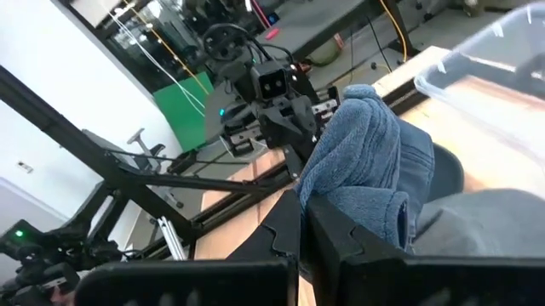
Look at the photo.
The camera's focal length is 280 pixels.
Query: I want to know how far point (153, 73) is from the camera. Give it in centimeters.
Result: Point (153, 73) sits about 369.5 cm away.
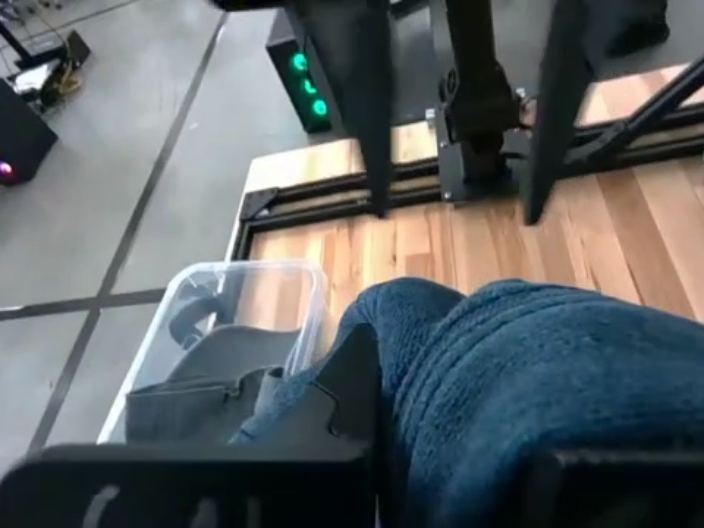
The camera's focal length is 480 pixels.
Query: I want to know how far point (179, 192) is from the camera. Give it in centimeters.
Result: Point (179, 192) sits about 239.2 cm away.
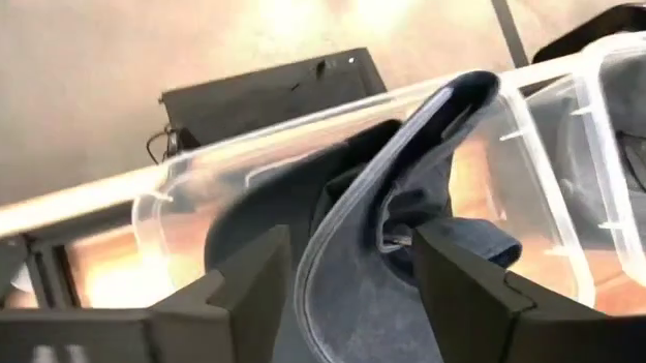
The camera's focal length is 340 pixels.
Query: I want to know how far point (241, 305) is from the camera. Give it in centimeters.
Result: Point (241, 305) sits about 6.0 cm away.
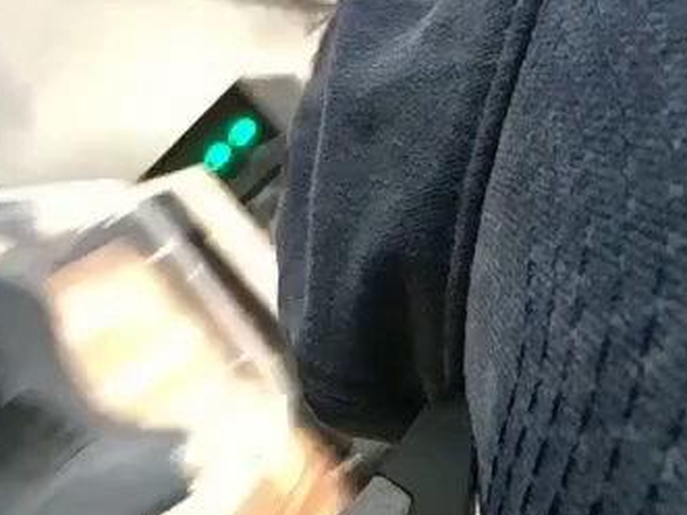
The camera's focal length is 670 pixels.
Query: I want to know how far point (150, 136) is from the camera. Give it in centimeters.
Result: Point (150, 136) sits about 246.0 cm away.
